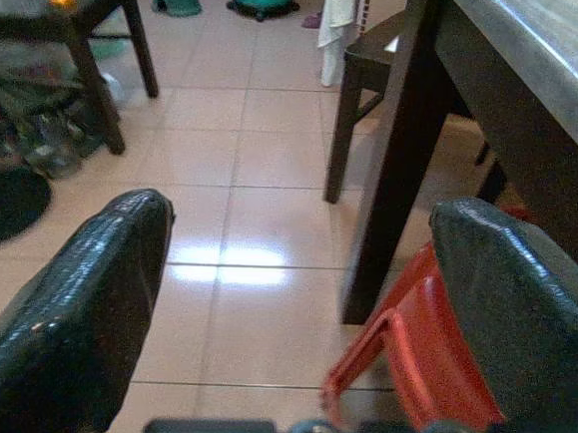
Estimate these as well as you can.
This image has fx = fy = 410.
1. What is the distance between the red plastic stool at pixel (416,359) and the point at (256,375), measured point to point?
502 millimeters
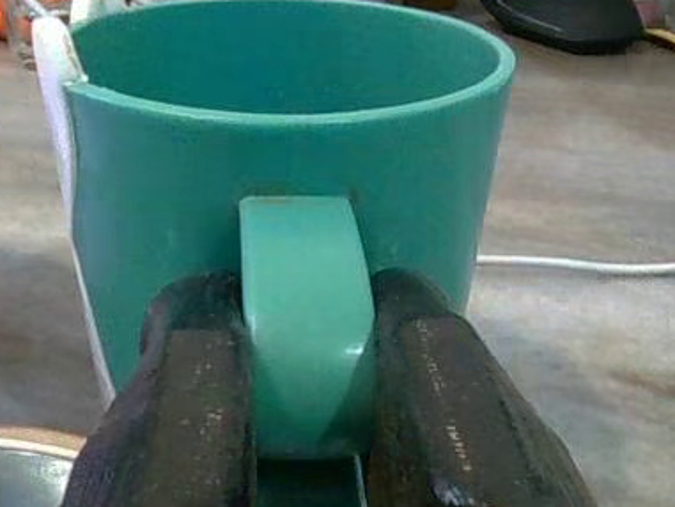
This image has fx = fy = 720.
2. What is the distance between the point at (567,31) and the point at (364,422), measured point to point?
441 millimeters
